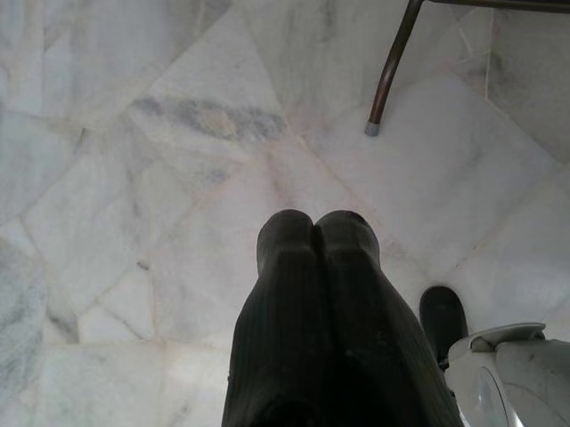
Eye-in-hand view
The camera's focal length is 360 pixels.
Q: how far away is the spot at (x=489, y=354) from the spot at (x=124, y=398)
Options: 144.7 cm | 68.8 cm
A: 68.8 cm
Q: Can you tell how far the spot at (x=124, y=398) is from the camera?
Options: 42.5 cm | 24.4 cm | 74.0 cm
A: 74.0 cm
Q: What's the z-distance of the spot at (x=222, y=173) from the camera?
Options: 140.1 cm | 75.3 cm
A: 75.3 cm
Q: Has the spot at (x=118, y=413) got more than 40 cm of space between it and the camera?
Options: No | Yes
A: Yes
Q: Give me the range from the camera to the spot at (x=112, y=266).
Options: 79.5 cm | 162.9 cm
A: 79.5 cm
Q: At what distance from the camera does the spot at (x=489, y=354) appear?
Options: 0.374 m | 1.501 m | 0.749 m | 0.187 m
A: 0.374 m
